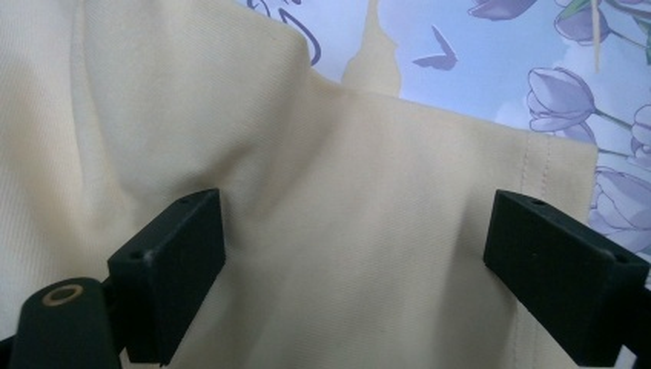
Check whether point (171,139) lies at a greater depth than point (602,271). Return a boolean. true
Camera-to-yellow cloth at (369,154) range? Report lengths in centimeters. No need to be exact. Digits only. 11
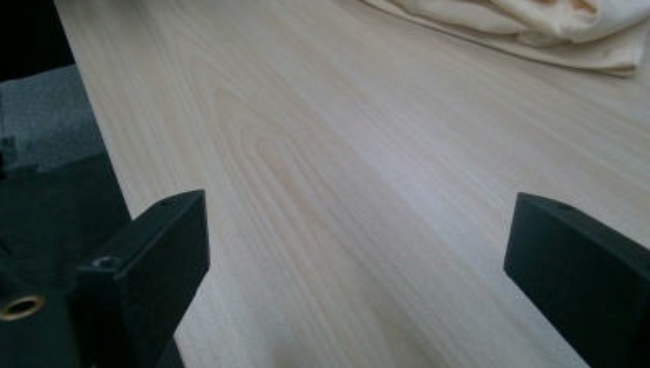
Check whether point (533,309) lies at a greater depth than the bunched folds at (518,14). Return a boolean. false
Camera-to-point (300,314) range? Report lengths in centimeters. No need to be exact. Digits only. 13
